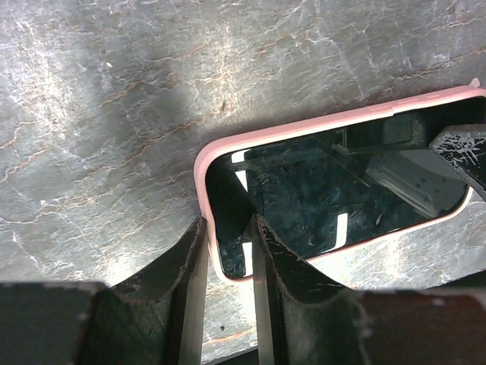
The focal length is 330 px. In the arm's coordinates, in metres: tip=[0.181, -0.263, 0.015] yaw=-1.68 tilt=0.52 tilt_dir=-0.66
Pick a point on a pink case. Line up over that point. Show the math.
Pink case: pixel (239, 142)
Where the gripper would land: (230, 224)
Offset right in the image ≈ 0.004 m
Offset up in the image ≈ 0.038 m
Image right, in the arm's axes = (cos(yaw), sin(yaw)) = (cos(-1.68), sin(-1.68)) = (-0.109, -0.994)
Image up, in the arm's axes = (-sin(yaw), cos(yaw)) = (0.994, -0.109)
Move = offset right × image right + offset up × image up = 0.004 × (-0.109, -0.994) + 0.038 × (0.994, -0.109) = (0.037, -0.008) m
New position = tip + move = (0.181, -0.263) + (0.037, -0.008) = (0.218, -0.271) m
Length of the move = √(0.037² + (-0.008)²) = 0.038 m
Lined up already (within 0.02 m)? 0.038 ≥ 0.02, so no
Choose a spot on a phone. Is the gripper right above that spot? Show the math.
Phone: pixel (337, 174)
Where the gripper would land: (230, 224)
Offset right in the image ≈ 0.053 m
Offset up in the image ≈ 0.017 m
Image right, in the arm's axes = (cos(yaw), sin(yaw)) = (cos(-1.68), sin(-1.68)) = (-0.109, -0.994)
Image up, in the arm's axes = (-sin(yaw), cos(yaw)) = (0.994, -0.109)
Move = offset right × image right + offset up × image up = 0.053 × (-0.109, -0.994) + 0.017 × (0.994, -0.109) = (0.011, -0.055) m
New position = tip + move = (0.181, -0.263) + (0.011, -0.055) = (0.192, -0.318) m
Length of the move = √(0.011² + (-0.055)²) = 0.056 m
Lined up (within 0.02 m)? 0.056 ≥ 0.02, so no
